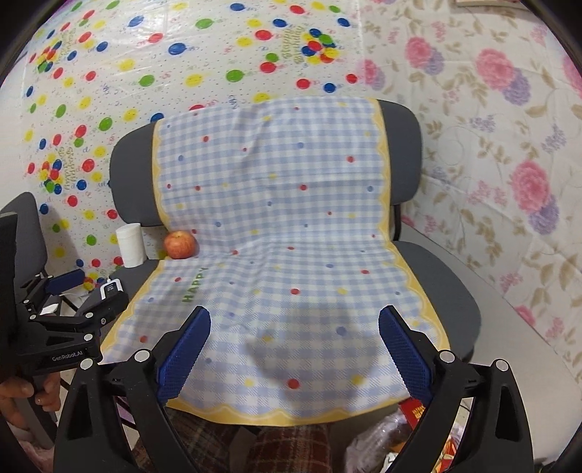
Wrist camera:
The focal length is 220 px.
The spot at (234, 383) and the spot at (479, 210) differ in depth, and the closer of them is the spot at (234, 383).
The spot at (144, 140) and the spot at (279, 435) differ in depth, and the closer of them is the spot at (279, 435).
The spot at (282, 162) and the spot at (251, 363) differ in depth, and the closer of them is the spot at (251, 363).
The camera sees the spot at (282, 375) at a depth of 25.9 cm.
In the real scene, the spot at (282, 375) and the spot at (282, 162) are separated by 41.4 cm, point to point.
